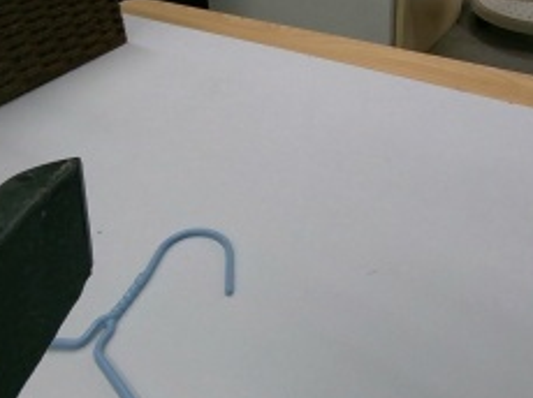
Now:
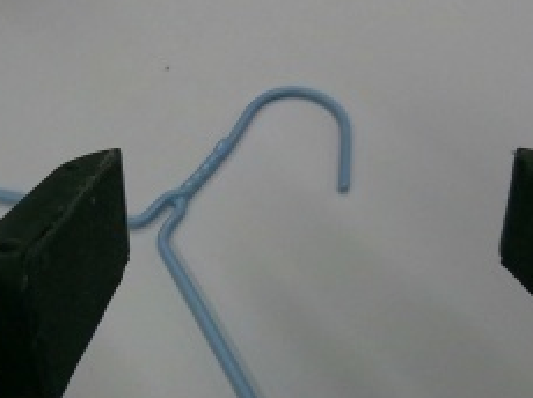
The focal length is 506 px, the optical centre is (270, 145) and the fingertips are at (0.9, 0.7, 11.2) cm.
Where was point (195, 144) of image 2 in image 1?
[121, 281]
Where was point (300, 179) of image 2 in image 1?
[199, 293]
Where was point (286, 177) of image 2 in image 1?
[188, 292]
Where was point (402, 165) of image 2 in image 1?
[271, 269]
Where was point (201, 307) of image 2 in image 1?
[129, 395]
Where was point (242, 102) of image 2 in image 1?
[154, 245]
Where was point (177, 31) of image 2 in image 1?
[105, 204]
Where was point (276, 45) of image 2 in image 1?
[177, 202]
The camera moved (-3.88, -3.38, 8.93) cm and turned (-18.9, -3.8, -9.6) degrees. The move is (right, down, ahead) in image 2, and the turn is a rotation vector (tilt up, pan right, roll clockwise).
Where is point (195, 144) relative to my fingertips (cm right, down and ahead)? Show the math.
Match in image 1: (121, 281)
Lens distortion: small
Corrected for the turn = (121, 281) rotated by (18.9, 3.8, 9.6) degrees = (154, 88)
Shift in y = 88 − 144 = -56 px
Pixels from centre = 88 − 145 = -57 px
Depth = (focal length × move down − pixels from centre × move ahead) / shift = (506 × (-3.38) − (-57) × 8.93) / (-56) = (-1710.28 − (-509.01)) / (-56) = -1201.27 / (-56) = 21.5 cm
Right of the camera = (x − centre x) × depth / focal length = (195 − 270) × 21.5 / 506 = -3.2 cm
Down from the camera = (y − centre y) × depth / focal length = (144 − 145) × 21.5 / 506 = 0.0 cm
Offset = (right, down, depth) − fingertips = (-3.2, 0.0, 21.5) − (0.9, 0.7, 11.2) = (-4.1, -0.7, 10.3) cm
Is that point where the fingertips would close? no
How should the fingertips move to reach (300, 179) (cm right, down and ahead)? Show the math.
Match in image 1: (199, 293)
Lens distortion: small
Corrected for the turn = (199, 293) rotated by (18.9, 3.8, 9.6) degrees = (226, 112)
Shift in x = 226 − 300 = -74 px
Pixels from centre = 226 − 270 = -44 px
Depth = (focal length × move right − pixels from centre × move ahead) / shift = (506 × (-3.88) − (-44) × 8.93) / (-74) = (-1963.28 − (-392.92)) / (-74) = -1570.36 / (-74) = 21.2 cm
Right of the camera = (x − centre x) × depth / focal length = (300 − 270) × 21.2 / 506 = 1.3 cm
Down from the camera = (y − centre y) × depth / focal length = (179 − 145) × 21.2 / 506 = 1.4 cm
Offset = (right, down, depth) − fingertips = (1.3, 1.4, 21.2) − (0.9, 0.7, 11.2) = (0.4, 0.7, 10.0) cm
Is that point where the fingertips would close? no
